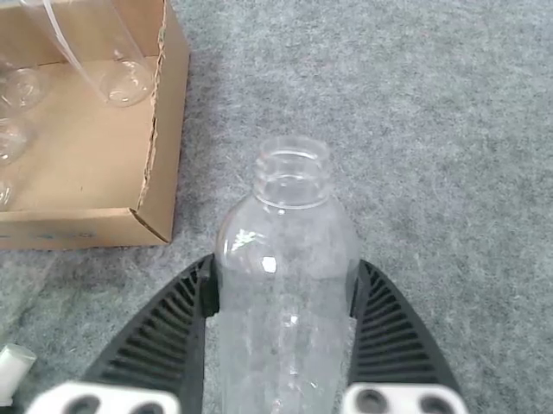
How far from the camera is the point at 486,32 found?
313 millimetres

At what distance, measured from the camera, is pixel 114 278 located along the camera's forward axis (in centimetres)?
24.5

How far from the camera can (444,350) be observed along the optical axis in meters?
0.212

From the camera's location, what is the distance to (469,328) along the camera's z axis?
8.53 inches

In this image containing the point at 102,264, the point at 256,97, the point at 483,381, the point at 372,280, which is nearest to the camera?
the point at 372,280

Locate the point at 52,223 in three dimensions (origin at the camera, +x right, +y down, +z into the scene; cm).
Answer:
(-12.9, 0.9, 21.7)

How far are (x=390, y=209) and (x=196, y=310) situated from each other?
6.84 inches

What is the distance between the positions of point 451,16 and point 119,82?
10.89 inches

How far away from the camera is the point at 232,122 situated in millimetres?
291

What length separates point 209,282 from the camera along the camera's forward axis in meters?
0.121

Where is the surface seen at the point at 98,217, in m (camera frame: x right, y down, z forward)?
(-0.100, 0.005, 0.211)

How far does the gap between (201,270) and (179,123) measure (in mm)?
181

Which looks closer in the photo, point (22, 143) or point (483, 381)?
point (483, 381)

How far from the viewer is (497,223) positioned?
24.2cm

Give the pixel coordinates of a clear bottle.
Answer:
(285, 285)

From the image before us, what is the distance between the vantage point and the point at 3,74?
300mm

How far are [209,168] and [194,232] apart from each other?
0.159 ft

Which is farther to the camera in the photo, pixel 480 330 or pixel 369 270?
pixel 480 330
